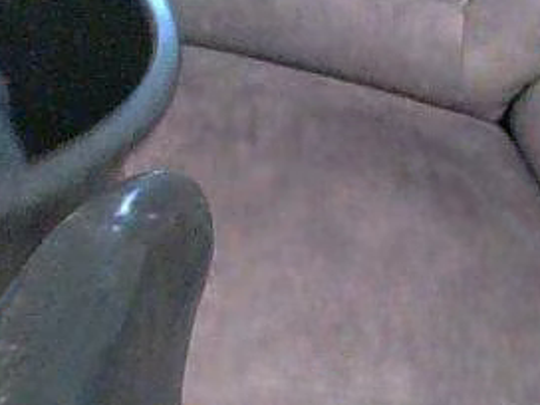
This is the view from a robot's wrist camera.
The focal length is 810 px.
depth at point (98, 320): 6 centimetres
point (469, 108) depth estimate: 104 centimetres
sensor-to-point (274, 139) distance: 82 centimetres
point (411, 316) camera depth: 67 centimetres
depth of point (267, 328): 64 centimetres
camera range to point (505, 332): 68 centimetres
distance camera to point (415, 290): 69 centimetres
